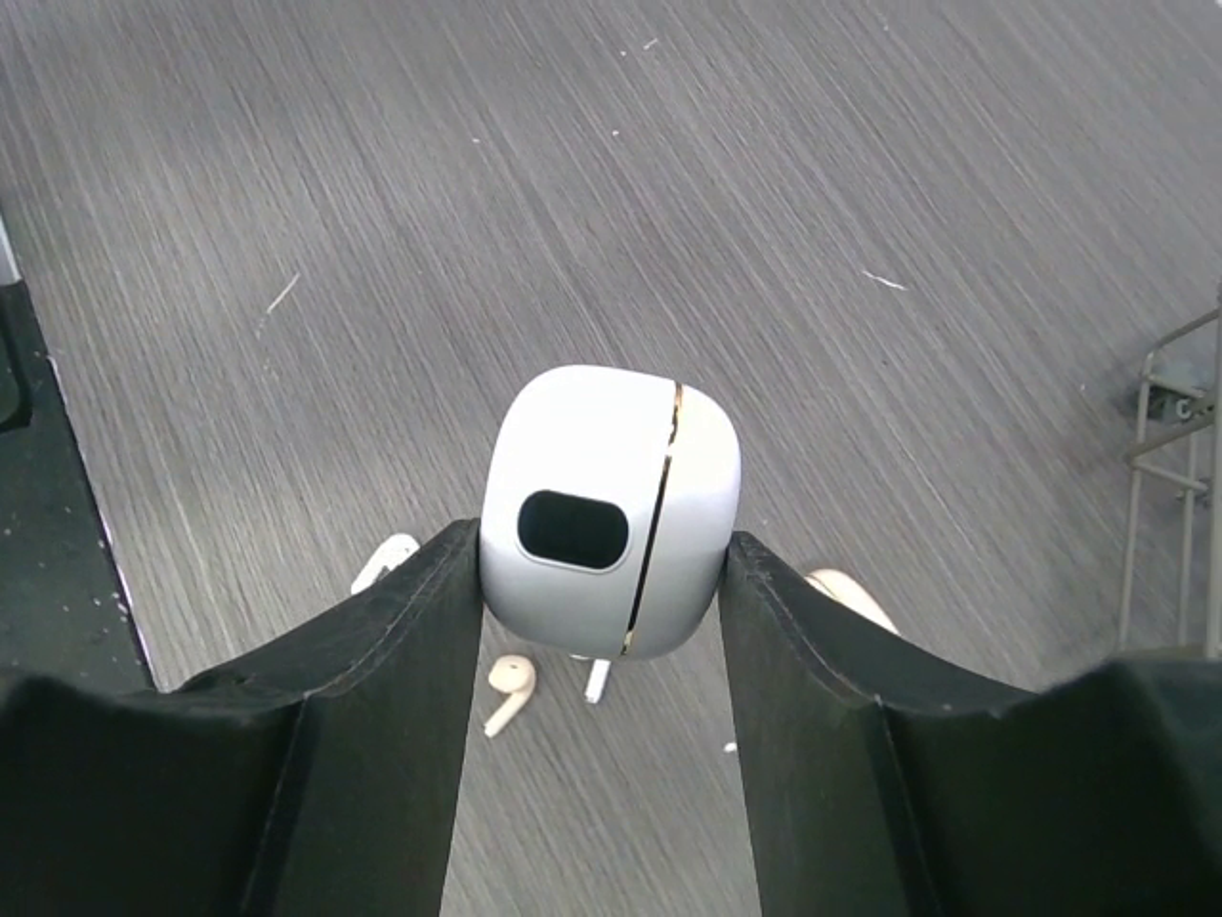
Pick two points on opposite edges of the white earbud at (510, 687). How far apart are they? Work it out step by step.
Real size ≈ 2.7 cm
Edge pixels: (507, 725), (514, 656)
Size in the image = √((514 − 507)² + (725 − 656)²) = 69 px
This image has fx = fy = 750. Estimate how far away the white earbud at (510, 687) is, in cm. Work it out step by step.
Distance from the camera = focal length × real size ÷ size in the image = 750 × 2.7 ÷ 69 = 29.3 cm
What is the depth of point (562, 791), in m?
0.29
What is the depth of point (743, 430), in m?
0.34
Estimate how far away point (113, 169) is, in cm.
35.3
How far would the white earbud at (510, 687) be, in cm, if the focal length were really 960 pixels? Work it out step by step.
Distance from the camera = focal length × real size ÷ size in the image = 960 × 2.7 ÷ 69 = 37.6 cm
